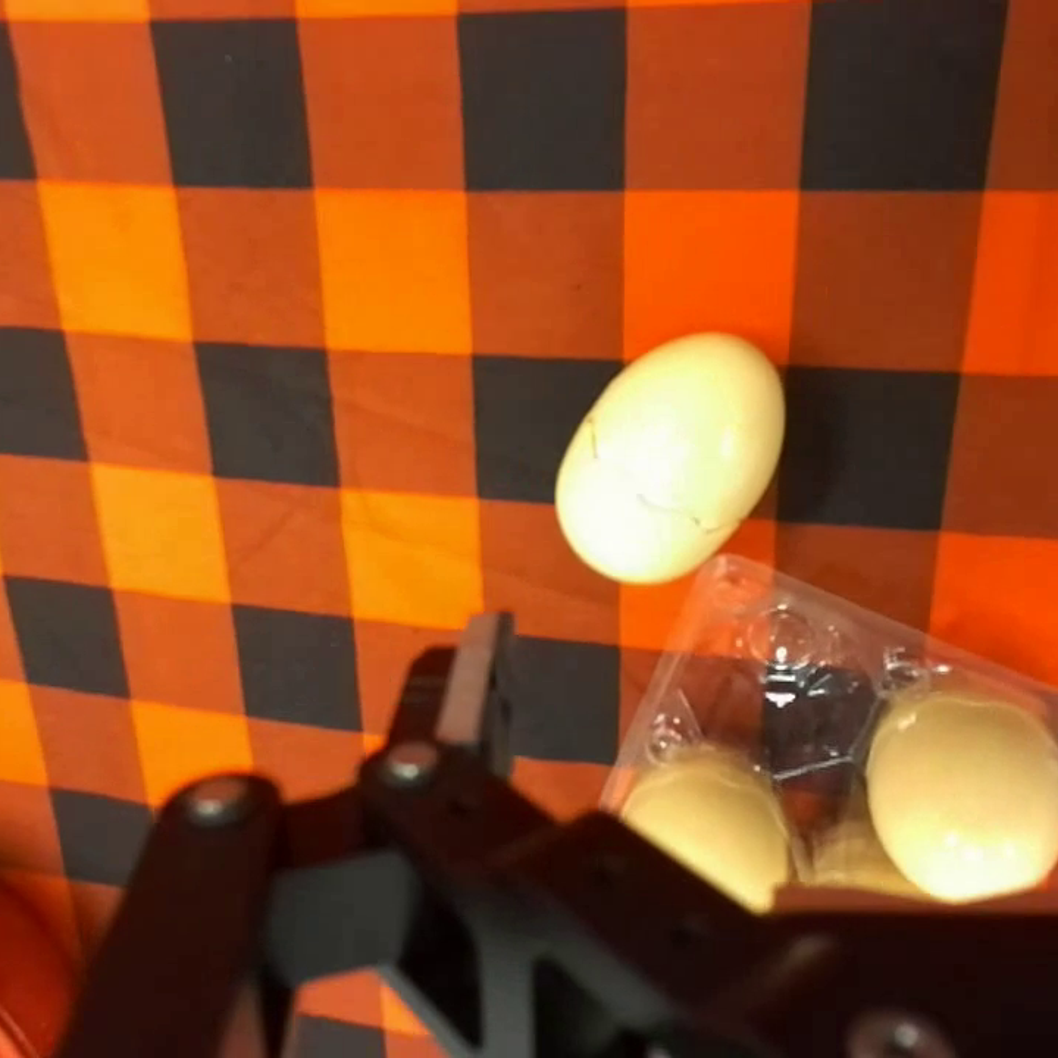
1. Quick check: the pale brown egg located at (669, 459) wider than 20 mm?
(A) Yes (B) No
A
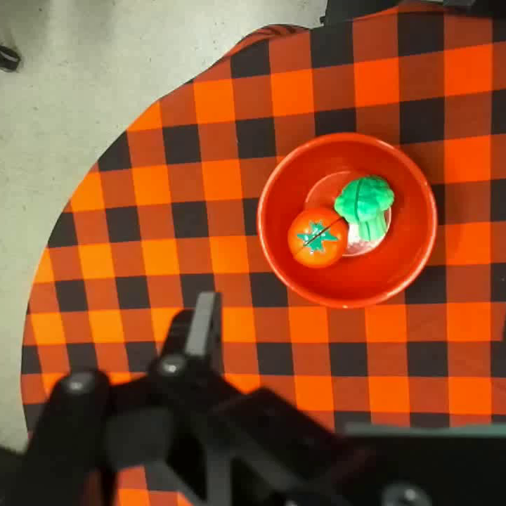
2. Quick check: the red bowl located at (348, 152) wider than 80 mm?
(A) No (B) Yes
B
